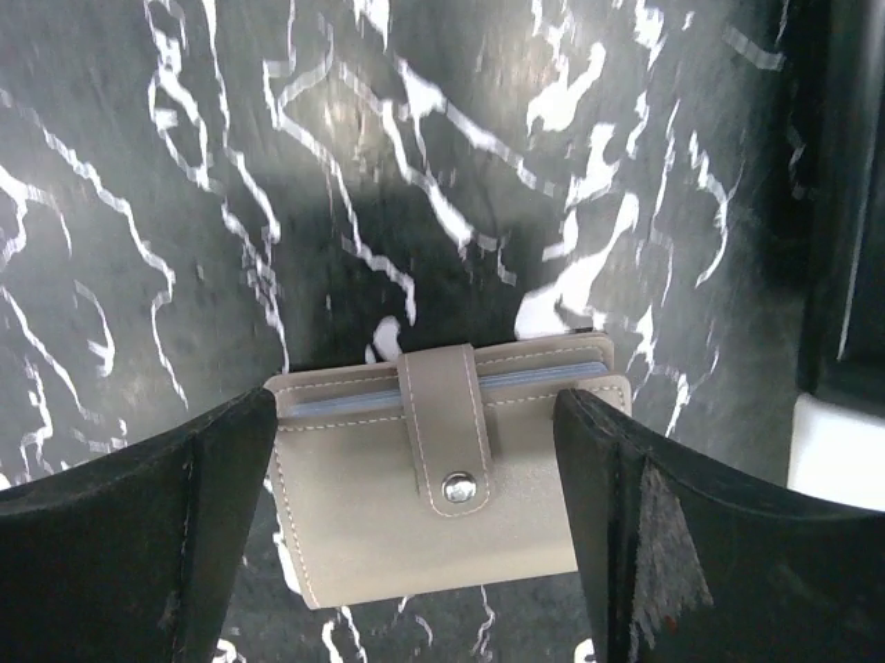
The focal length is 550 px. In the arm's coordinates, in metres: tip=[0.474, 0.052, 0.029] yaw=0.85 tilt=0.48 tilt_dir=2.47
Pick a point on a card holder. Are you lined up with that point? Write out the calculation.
Card holder: at (416, 475)
Going straight down, the gripper lands at: (414, 397)
Offset right in the image ≈ 0.002 m
Offset up in the image ≈ -0.020 m
Image right, in the arm's axes = (cos(yaw), sin(yaw)) = (cos(0.85), sin(0.85)) = (0.660, 0.751)
Image up, in the arm's axes = (-sin(yaw), cos(yaw)) = (-0.751, 0.660)
Move = offset right × image right + offset up × image up = 0.002 × (0.660, 0.751) + (-0.020) × (-0.751, 0.660) = (0.016, -0.012) m
New position = tip + move = (0.474, 0.052) + (0.016, -0.012) = (0.490, 0.040) m
Distance to move = √(0.016² + (-0.012)²) = 0.02000 m
Lined up (within 0.02 m)? 0.02000 ≥ 0.02, so no
